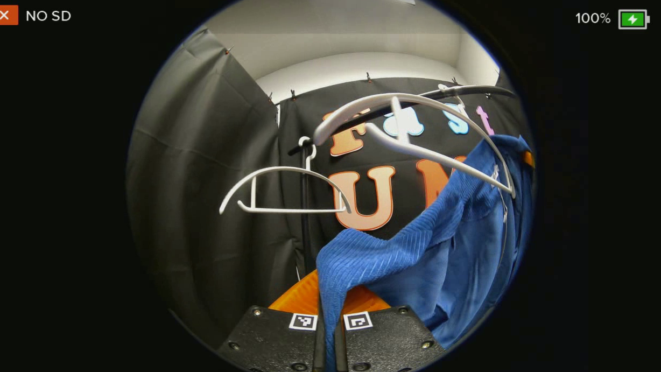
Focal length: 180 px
Q: what depth is the point at column 352, row 133 at
A: Close to 867 millimetres.
Q: Are the camera and the point at column 420, row 193 separated by more than 400 millimetres? Return a boolean.
A: true
Q: 2000 millimetres: is the point at column 382, row 181 farther than that from the camera? Return a boolean.
A: false
